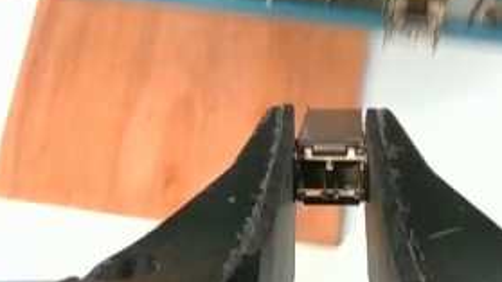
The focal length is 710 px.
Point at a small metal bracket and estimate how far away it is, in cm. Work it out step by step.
Pixel: (330, 144)
Edge pixels: (331, 110), (331, 203)
Size in pixels = 203 - 110 = 93 px
Actual size ≈ 1.9 cm
Depth = focal length · actual size / size in pixels = 710 · 1.9 / 93 = 14.5 cm
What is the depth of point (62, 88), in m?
0.453
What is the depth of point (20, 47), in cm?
46.9
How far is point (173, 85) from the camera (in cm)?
45.0
